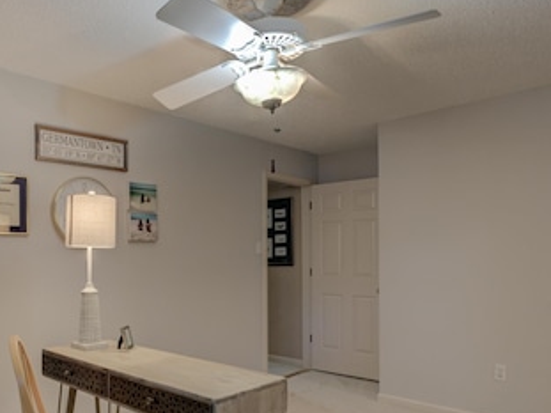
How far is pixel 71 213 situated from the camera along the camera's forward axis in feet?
6.94

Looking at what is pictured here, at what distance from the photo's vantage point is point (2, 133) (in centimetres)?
263

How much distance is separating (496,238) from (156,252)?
93.4 inches

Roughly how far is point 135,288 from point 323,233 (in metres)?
2.39

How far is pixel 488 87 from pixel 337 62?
117cm

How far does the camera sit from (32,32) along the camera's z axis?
7.48ft

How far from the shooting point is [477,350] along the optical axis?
147 inches

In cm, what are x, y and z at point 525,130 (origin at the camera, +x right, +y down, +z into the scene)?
(159, -47, 369)

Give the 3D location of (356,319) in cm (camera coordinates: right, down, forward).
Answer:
(75, 112, 490)

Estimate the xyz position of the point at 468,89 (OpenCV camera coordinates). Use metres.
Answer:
(1.19, -0.73, 3.58)

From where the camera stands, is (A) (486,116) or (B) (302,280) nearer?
(A) (486,116)

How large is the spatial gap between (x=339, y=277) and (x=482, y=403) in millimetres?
1747

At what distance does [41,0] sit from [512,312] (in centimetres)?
343

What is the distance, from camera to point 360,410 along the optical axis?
12.6 ft

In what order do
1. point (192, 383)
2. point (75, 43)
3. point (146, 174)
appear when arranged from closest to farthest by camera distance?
point (192, 383) < point (75, 43) < point (146, 174)

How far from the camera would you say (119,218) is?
3243 millimetres

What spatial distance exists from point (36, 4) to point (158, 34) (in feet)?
1.88

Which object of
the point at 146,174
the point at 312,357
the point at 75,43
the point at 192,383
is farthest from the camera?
the point at 312,357

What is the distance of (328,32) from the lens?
8.38 ft

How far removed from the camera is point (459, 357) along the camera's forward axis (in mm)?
3791

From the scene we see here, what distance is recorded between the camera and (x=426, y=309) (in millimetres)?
3979

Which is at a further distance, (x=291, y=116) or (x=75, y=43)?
(x=291, y=116)

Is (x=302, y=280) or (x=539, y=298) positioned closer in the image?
(x=539, y=298)
